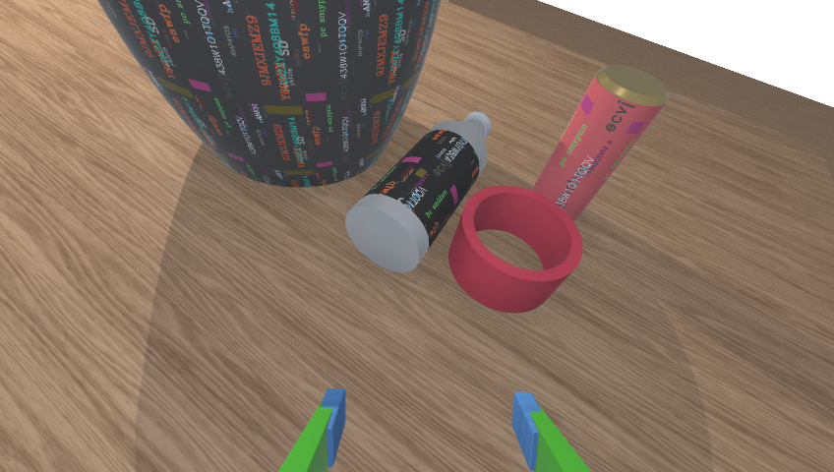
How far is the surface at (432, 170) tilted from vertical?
78 degrees
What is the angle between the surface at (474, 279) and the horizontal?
90 degrees
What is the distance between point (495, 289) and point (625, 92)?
6.4 inches
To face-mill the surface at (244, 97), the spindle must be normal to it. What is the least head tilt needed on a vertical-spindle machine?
82 degrees
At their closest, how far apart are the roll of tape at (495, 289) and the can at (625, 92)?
1.2 inches
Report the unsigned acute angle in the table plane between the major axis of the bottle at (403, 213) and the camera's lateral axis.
61 degrees
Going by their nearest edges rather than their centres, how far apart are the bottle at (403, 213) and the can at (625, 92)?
2.1 inches
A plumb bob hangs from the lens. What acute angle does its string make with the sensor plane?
51 degrees
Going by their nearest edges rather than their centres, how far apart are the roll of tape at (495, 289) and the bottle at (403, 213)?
0.3 inches
